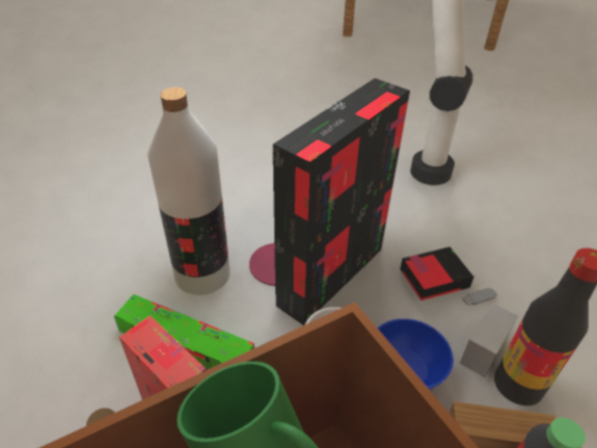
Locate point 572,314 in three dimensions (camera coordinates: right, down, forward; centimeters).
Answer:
(28.0, 9.3, 54.9)

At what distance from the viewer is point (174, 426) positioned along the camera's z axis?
44.1 centimetres

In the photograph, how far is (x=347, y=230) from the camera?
701 mm

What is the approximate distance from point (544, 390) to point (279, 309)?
349 mm

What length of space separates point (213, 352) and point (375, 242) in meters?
0.307

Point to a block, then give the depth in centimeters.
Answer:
[488,339], 66.1 centimeters

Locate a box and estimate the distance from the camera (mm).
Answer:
[185, 331], 678 mm

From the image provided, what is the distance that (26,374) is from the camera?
663 millimetres

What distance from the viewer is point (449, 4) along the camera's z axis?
782 millimetres

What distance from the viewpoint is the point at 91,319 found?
2.401 ft

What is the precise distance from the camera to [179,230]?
2.238ft

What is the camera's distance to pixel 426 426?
430mm

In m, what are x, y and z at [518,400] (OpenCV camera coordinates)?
(0.269, 0.217, 0.650)

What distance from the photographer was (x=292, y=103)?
119.6 cm
